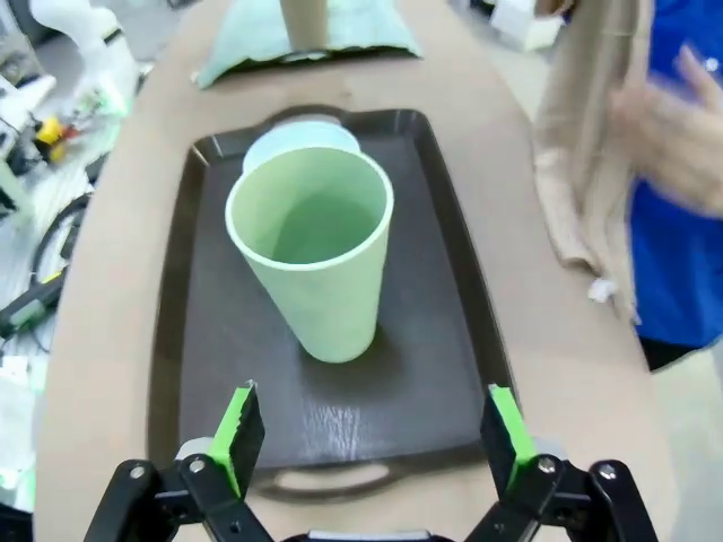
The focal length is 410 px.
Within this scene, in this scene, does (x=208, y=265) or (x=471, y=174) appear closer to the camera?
(x=208, y=265)

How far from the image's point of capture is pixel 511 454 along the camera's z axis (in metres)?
0.100

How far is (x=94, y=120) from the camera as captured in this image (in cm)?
76.3

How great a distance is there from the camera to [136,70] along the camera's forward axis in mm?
788

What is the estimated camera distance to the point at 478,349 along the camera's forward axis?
0.322m

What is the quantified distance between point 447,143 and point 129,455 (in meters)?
0.468

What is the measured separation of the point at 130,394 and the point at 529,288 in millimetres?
378

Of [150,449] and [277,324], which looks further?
[277,324]

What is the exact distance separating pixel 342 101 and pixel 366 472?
0.453 meters

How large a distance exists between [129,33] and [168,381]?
3.804 m

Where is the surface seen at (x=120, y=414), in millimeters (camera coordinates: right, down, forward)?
(-221, 121, 309)

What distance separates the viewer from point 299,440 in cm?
29.3

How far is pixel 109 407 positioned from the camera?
1.023ft

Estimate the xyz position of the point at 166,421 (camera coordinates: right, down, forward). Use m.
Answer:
(-0.162, 0.114, 0.292)

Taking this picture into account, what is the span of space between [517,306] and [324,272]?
22.5 centimetres

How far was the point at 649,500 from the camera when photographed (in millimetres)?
245

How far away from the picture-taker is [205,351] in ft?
1.095

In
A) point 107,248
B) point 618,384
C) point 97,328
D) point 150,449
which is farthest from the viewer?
point 107,248

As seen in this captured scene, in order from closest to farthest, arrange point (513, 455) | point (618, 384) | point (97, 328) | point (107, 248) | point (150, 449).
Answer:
point (513, 455) < point (150, 449) < point (618, 384) < point (97, 328) < point (107, 248)

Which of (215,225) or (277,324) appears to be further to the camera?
(215,225)

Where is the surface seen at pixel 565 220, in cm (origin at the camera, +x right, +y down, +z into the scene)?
(20.9, -6.3, 39.3)

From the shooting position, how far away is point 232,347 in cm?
33.6

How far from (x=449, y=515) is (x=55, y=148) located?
3.336 ft
